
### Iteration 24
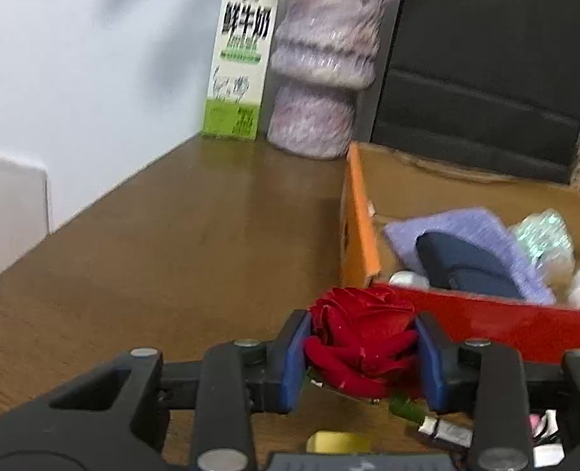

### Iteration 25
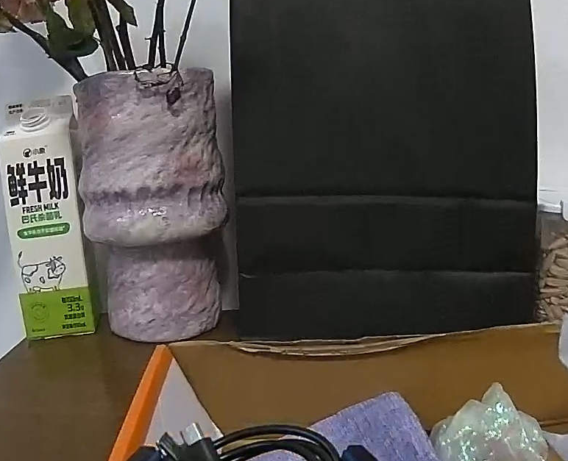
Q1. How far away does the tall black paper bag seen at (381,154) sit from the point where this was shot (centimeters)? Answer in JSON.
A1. {"estimate_cm": 44.3}

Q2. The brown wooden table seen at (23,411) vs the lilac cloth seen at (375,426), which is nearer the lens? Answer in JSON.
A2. {"estimate": "lilac cloth"}

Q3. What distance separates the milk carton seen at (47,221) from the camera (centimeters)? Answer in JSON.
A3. {"estimate_cm": 48.3}

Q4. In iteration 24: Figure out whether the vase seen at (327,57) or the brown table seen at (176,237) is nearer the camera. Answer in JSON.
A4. {"estimate": "brown table"}

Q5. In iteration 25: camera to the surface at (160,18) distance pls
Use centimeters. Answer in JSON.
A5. {"estimate_cm": 41.5}

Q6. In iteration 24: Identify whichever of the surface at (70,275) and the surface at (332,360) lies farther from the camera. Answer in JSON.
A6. {"estimate": "surface at (70,275)"}

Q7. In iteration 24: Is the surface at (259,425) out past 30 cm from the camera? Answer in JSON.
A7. {"estimate": false}

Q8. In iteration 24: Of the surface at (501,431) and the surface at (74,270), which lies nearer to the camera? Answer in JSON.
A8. {"estimate": "surface at (501,431)"}

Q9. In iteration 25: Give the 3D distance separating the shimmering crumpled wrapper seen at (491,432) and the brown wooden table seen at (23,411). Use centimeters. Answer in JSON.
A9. {"estimate_cm": 32.1}

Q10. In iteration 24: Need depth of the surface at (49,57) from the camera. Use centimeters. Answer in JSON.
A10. {"estimate_cm": 73.9}

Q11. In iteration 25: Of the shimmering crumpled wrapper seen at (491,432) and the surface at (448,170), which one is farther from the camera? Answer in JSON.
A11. {"estimate": "surface at (448,170)"}

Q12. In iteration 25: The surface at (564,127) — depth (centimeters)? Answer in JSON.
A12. {"estimate_cm": 53.2}

